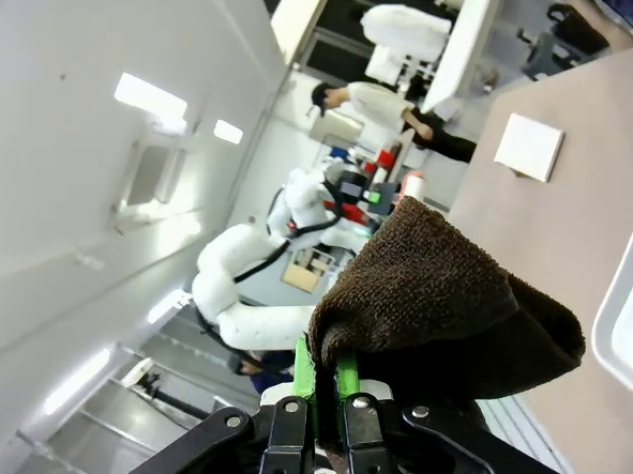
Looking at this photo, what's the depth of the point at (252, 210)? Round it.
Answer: 5.7 m.
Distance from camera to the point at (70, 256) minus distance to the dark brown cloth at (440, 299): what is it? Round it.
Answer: 2.1 m.
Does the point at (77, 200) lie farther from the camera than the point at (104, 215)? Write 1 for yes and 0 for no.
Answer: 0
